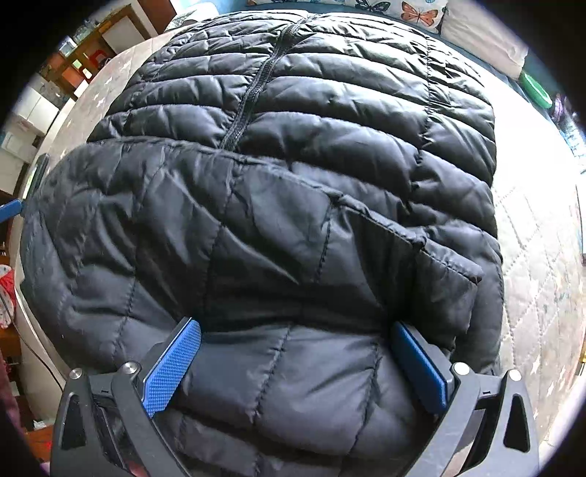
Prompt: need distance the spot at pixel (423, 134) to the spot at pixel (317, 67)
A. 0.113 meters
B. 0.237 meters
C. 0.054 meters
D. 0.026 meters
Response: A

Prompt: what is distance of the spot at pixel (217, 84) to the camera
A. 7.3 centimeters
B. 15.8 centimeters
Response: B

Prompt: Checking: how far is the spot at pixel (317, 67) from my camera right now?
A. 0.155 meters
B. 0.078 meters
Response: A

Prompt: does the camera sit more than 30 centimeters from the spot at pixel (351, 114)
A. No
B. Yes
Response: A

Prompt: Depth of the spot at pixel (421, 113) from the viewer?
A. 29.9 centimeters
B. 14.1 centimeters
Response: B

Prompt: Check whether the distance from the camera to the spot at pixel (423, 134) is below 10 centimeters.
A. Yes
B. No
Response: B

